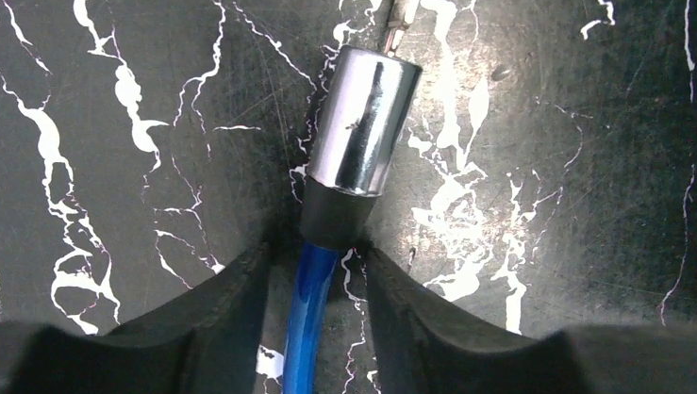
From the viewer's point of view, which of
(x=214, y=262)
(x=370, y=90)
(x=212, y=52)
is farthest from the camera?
(x=214, y=262)

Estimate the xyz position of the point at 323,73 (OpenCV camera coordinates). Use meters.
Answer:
(-0.008, -0.040, 0.134)

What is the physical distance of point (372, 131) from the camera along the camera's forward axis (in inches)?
4.39

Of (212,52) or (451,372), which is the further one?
(212,52)

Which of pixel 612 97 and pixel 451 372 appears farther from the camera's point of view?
pixel 612 97

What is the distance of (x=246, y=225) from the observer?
14.8cm

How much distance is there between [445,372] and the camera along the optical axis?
0.164 feet

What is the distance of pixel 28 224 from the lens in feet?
0.47

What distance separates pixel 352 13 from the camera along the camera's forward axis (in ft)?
0.42

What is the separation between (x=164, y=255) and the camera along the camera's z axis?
150 millimetres

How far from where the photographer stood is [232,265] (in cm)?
11.7

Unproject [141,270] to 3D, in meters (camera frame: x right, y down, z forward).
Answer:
(-0.080, 0.028, 0.151)

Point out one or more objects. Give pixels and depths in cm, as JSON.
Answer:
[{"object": "blue hose", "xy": [307, 352], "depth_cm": 14.5}]

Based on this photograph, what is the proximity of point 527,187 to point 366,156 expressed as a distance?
6.9 cm

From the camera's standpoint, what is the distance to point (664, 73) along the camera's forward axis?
0.14 meters

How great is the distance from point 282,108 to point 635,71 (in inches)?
4.56

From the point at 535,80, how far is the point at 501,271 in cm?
7.0
